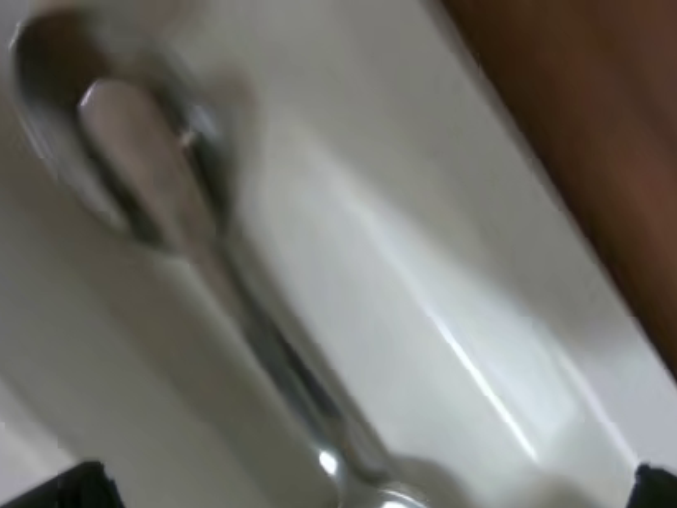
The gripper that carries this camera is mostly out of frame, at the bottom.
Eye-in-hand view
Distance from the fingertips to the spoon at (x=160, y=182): 4.1 in.
